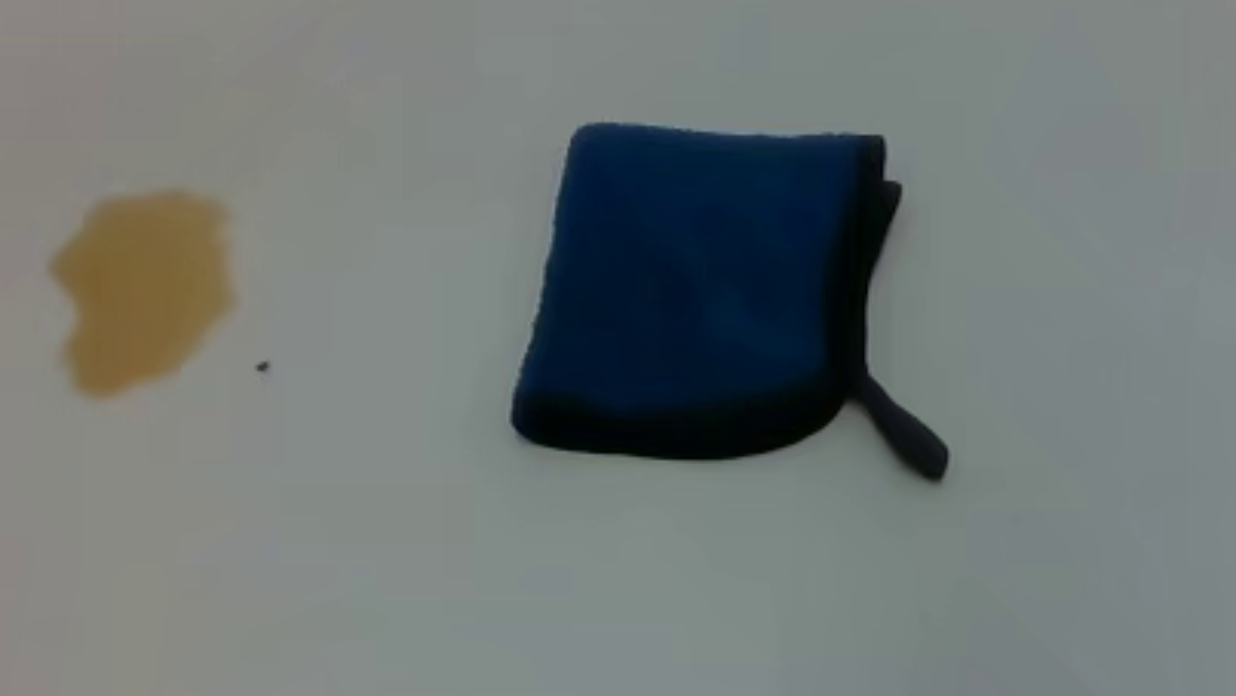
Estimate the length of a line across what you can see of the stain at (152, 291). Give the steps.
Real span ≈ 4.9 cm
Edges: (75, 301), (227, 282)
Apparent span = √((227 - 75)² + (301 - 282)²) = 153 px
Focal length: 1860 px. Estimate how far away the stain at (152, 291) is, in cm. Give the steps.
Distance = focal length · real span / apparent span = 1860 · 4.9 / 153 = 59.6 cm
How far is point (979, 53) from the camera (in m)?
0.651
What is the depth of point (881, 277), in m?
0.601
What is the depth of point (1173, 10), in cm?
65.9
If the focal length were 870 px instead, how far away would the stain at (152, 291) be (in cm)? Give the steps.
Distance = focal length · real span / apparent span = 870 · 4.9 / 153 = 27.9 cm
